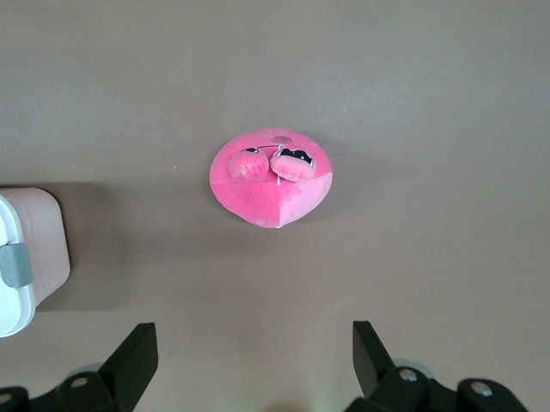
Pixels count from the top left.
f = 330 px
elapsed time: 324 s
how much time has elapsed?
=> 324 seconds
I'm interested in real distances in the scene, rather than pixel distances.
Find the distance between point x=134, y=316 and point x=320, y=75.
=> 22.7 in
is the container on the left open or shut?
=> its lid looks shut.
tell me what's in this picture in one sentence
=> a pink plush toy sits on a plain grey surface, with part of a white container at the left edge and black gripper fingers at the bottom.
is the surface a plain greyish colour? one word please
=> yes
How far is it from point x=248, y=178 over to the toy at x=272, y=179?
=> 1.6 in
